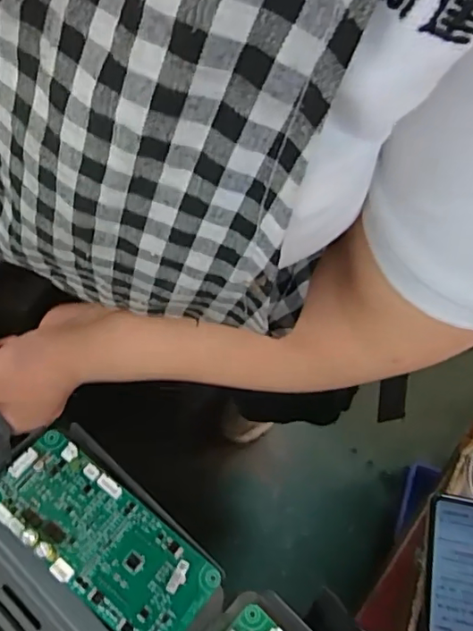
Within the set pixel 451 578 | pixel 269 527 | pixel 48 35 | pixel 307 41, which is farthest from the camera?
pixel 269 527

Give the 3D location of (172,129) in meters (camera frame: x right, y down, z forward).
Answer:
(-0.016, -0.046, 0.138)

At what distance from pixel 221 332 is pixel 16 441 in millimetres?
177

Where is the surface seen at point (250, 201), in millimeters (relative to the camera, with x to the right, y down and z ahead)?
(4, -31, 151)

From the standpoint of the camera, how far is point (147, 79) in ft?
0.425

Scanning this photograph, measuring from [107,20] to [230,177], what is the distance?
1.83 inches

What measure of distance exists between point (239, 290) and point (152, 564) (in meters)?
0.204

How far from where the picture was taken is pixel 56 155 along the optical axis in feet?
0.525

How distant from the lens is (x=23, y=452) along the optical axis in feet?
1.099

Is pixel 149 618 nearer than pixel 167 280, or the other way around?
pixel 167 280

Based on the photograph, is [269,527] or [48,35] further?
[269,527]

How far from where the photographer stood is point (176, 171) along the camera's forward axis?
0.491 ft

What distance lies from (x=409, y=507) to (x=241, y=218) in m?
0.954

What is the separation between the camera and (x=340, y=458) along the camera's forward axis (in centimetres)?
111.2

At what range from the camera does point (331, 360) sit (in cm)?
23.5

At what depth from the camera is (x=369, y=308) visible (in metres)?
0.215

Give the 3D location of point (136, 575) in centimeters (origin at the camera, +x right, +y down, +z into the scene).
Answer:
(-5.7, 14.9, 31.1)

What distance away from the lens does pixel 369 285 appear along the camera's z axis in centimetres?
21.0

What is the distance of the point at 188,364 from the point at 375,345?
9.5cm

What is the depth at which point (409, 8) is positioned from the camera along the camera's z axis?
102mm

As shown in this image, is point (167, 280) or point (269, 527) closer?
point (167, 280)

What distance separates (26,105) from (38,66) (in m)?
0.015

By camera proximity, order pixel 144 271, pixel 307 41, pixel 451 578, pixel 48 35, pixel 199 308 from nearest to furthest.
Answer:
pixel 307 41 < pixel 48 35 < pixel 144 271 < pixel 199 308 < pixel 451 578
